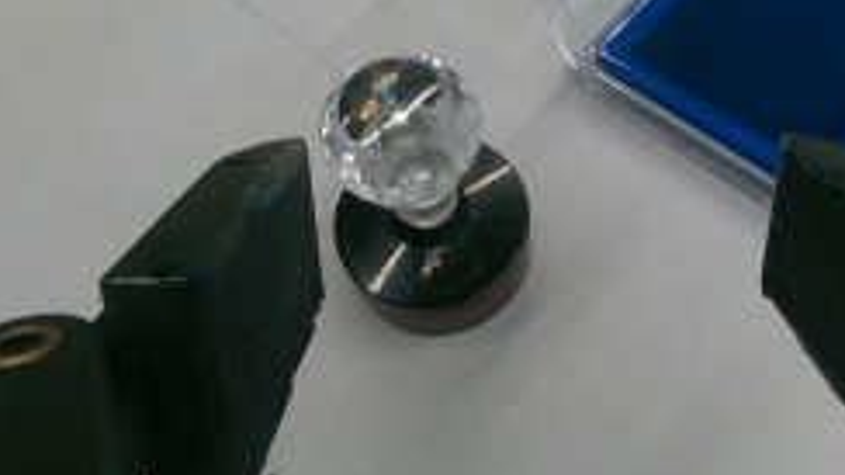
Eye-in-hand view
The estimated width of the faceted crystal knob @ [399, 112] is 3.2 cm.
